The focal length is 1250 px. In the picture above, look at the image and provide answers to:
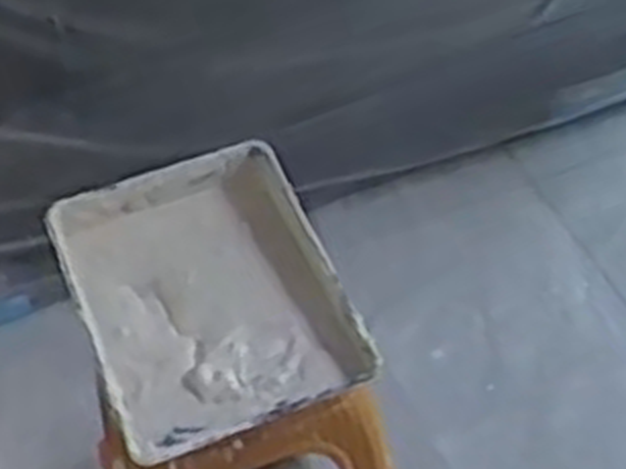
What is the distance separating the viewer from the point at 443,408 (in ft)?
5.896

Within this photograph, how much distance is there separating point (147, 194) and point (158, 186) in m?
0.017

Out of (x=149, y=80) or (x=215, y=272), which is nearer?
(x=215, y=272)

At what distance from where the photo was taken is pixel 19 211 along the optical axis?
167.4 centimetres

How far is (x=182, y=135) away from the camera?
192.9cm

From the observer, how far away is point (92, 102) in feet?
5.425

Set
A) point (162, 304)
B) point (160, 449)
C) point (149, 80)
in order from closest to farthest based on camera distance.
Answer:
point (160, 449), point (162, 304), point (149, 80)

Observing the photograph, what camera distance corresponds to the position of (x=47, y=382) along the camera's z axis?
1889mm

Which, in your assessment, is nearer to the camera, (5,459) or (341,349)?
(341,349)

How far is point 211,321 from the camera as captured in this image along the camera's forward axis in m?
1.391

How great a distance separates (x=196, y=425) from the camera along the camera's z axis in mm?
1284

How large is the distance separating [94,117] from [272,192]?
1.131 feet

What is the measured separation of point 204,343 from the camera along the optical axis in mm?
1371

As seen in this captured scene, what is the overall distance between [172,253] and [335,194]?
29.05 inches

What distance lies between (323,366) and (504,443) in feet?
1.921

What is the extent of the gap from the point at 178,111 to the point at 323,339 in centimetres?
63.9

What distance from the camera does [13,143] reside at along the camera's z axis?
1596 mm

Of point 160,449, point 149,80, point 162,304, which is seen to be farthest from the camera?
point 149,80

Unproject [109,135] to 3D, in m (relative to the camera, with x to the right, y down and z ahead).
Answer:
(-0.277, -0.134, 1.705)

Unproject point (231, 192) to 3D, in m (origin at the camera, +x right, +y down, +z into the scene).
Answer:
(-0.096, -0.049, 1.475)

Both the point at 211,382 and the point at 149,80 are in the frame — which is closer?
the point at 211,382

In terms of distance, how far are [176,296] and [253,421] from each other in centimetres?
20.1

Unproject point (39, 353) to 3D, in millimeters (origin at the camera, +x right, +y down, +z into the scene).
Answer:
(-416, 182, 1908)
